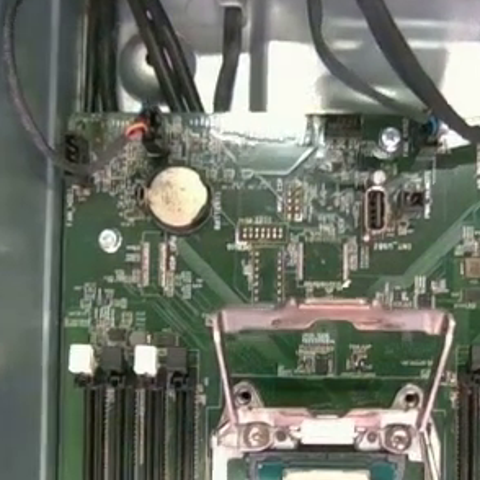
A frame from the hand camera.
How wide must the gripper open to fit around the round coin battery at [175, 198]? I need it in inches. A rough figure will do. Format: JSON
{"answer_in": 1}

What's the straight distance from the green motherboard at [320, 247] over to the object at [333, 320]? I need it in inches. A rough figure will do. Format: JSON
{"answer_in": 1}

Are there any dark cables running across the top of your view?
Yes, several dark cables run across the top.

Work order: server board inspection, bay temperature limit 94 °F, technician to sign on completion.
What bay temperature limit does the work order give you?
The work order gives a bay temperature limit of 94 °F.

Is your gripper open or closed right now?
Can't tell; no gripper is in view

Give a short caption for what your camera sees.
Inside of a computer case with its circuit board

